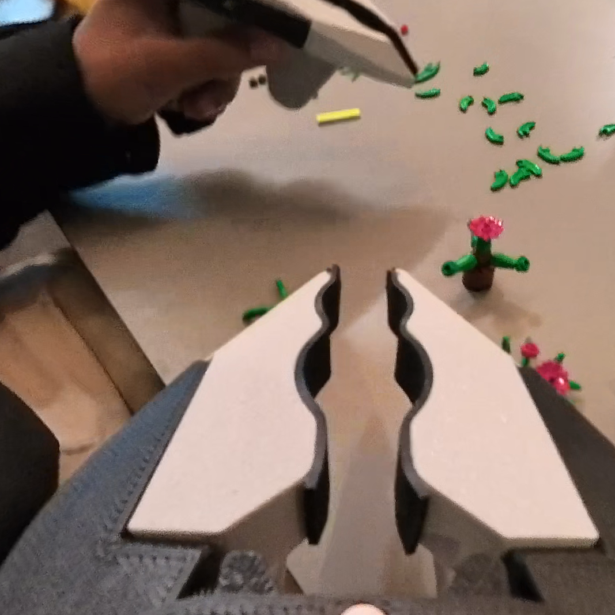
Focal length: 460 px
(1) How far away does the spot at pixel (514, 279) sit from the point where this was shot, in cm? Round it. Write numbers in words.
Solution: twenty-three centimetres
(2) Is the spot at pixel (470, 265) nearer than 10 centimetres to the camera or not? (yes/no)
Solution: no
(3) distance camera the yellow bar near (338, 116)
I need it in cm. Round it. Write numbers in words.
Solution: thirty-four centimetres
(4) How far are the small potted flower near (483, 261) and the yellow bar near (338, 116) from each other, in cm? Round it. Write numbers in words.
Solution: nineteen centimetres
(5) From the camera's point of view, how much farther is the small potted flower near (483, 261) than the spot at pixel (282, 549), in cm? Round it. Write numbers in words.
Solution: fourteen centimetres
(6) Given the spot at pixel (105, 27) and the spot at pixel (292, 150), return the one closer to the camera.
Solution: the spot at pixel (105, 27)
